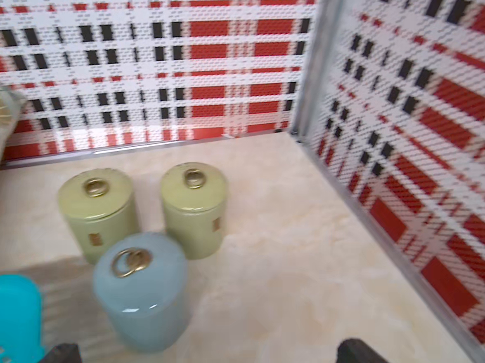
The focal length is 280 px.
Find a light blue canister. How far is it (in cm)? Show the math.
Position in the image: (141, 269)
Endpoints: (95, 295), (184, 289)
Apparent size = sqrt((184 - 95)^2 + (295 - 289)^2) = 89 px
Real size ≈ 7.4 cm
Distance = focal length * real size / apparent size = 280 * 7.4 / 89 = 23.3 cm
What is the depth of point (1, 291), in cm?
21.1
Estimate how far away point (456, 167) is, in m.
0.331
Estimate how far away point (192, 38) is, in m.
0.474
